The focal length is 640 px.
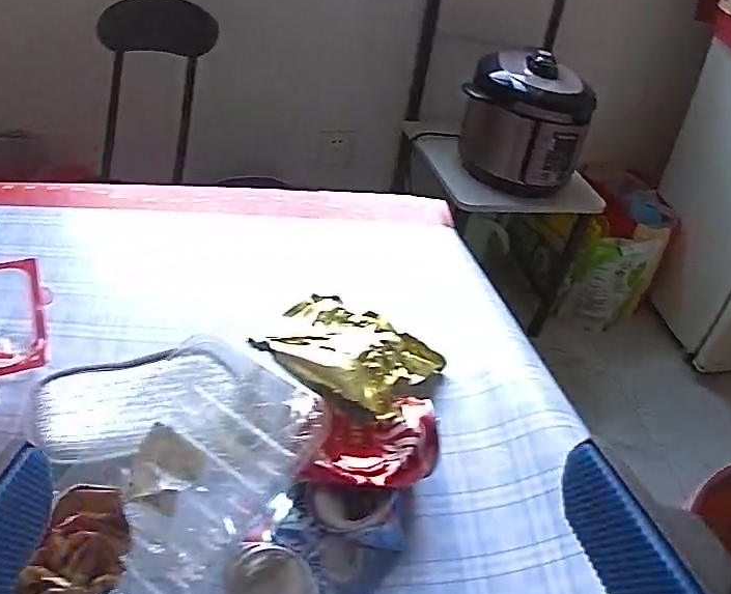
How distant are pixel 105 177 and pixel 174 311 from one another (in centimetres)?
85.5

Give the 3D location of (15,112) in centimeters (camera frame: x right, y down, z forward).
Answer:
(-80.6, -42.6, 127.6)

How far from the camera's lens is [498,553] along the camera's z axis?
0.391m

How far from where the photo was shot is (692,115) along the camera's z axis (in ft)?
5.256

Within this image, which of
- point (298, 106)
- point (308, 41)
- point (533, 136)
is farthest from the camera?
point (298, 106)

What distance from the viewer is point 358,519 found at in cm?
37.8

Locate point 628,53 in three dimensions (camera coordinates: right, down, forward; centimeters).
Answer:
(75.7, -67.4, 160.5)

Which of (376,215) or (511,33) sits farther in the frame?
(511,33)

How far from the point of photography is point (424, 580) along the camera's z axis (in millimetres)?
377

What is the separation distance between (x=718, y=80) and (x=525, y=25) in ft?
1.854

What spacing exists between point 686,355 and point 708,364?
0.276 feet

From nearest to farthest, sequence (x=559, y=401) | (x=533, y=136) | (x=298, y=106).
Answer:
1. (x=559, y=401)
2. (x=533, y=136)
3. (x=298, y=106)

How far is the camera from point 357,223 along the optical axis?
0.660 m

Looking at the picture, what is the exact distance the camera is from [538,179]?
131.7 centimetres

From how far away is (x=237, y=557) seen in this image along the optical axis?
35.2 cm

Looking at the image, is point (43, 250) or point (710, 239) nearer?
point (43, 250)

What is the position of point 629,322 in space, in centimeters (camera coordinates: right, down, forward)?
(79.1, 8.2, 179.4)

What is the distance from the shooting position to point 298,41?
138.5cm

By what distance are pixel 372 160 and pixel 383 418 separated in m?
1.318

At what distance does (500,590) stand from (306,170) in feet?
4.521

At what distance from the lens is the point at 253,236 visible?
0.618 meters

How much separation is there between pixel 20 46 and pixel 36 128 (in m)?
0.210

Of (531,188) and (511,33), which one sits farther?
(511,33)
